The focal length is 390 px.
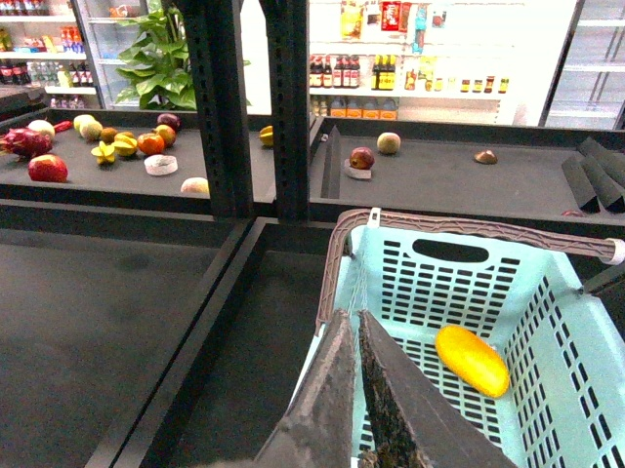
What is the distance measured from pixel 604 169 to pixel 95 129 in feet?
5.82

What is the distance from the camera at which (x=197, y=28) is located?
2.188 feet

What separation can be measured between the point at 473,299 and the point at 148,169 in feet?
3.39

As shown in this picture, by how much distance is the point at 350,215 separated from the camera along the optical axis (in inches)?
14.97

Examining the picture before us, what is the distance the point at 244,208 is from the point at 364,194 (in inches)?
14.76

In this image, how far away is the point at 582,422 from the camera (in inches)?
14.72

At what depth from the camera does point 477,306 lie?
58.5 centimetres

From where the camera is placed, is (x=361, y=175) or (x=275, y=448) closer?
(x=275, y=448)

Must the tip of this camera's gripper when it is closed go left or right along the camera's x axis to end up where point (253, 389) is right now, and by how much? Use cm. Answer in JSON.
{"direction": "left", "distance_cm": 9.3}

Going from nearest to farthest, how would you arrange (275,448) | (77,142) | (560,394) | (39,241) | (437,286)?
1. (275,448)
2. (560,394)
3. (437,286)
4. (39,241)
5. (77,142)

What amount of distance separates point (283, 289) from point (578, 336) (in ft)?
1.56

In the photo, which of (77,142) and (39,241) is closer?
(39,241)

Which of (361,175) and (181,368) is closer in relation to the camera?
(181,368)

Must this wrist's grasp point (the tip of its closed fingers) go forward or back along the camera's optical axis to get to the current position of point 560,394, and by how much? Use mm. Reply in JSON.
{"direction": "forward", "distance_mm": 317}

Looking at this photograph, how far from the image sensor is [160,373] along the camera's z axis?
509mm

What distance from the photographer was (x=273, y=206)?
0.90 meters

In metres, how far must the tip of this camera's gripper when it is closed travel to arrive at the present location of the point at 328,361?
0.03

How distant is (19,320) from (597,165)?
1.50 metres

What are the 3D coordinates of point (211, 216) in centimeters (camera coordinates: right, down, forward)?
(-22.2, -4.8, 86.0)

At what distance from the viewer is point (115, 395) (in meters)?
0.55

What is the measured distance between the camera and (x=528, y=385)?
49.1cm

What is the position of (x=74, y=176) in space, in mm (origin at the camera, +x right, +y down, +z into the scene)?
(-736, -192, 1200)

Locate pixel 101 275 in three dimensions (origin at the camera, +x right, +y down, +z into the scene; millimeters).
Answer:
(-430, 75, 790)

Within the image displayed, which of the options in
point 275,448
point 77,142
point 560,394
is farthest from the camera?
point 77,142

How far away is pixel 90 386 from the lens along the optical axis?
564 millimetres

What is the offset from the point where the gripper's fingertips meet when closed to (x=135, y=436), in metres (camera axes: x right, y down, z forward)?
(-0.209, 0.203, 0.336)

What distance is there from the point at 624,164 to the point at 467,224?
3.822 ft
